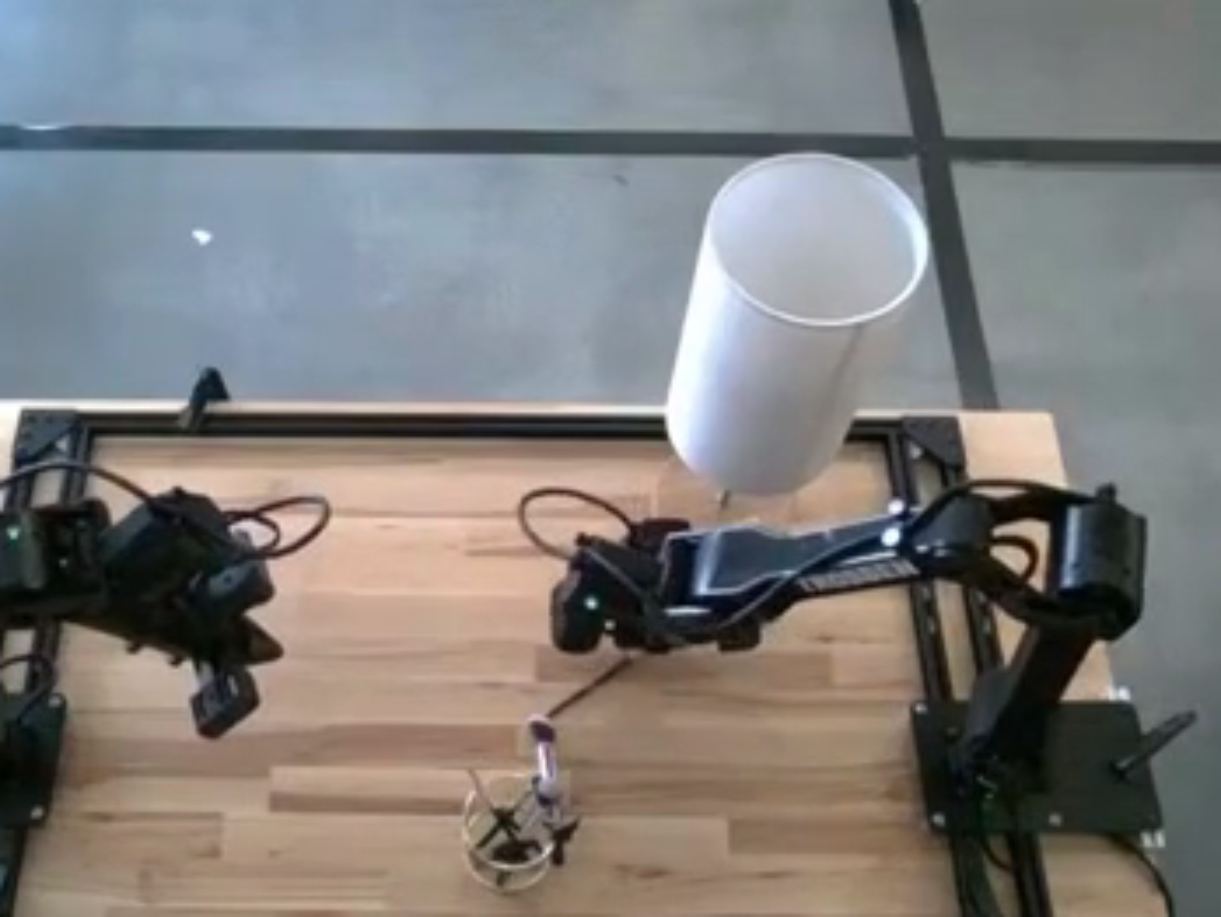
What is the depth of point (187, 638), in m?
0.848
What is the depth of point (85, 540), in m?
0.759
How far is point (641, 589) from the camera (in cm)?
89.0
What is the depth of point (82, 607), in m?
0.750
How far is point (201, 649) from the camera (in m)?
0.864
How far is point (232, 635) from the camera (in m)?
0.873
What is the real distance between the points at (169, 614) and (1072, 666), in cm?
65.0
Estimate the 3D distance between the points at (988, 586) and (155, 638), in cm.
58.1
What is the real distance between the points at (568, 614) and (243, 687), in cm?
31.1
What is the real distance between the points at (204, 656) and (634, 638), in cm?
38.3
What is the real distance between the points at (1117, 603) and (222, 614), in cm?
60.4
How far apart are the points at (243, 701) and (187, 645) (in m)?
0.069
